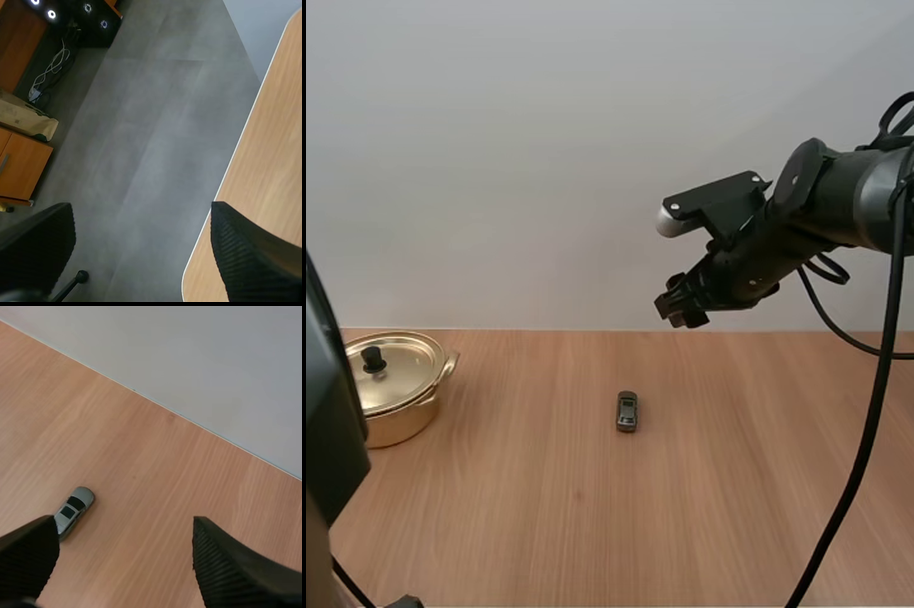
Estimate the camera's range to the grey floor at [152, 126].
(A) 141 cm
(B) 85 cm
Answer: A
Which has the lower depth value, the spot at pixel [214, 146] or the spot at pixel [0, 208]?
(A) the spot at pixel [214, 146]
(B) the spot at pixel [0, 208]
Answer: A
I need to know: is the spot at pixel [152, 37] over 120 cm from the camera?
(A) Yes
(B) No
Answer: A
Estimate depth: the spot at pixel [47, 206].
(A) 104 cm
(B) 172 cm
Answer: B
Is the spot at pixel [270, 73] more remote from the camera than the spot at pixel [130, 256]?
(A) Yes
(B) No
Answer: B
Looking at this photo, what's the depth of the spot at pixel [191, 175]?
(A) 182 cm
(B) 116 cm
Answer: B
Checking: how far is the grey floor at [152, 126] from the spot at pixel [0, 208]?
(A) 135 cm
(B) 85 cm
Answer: A
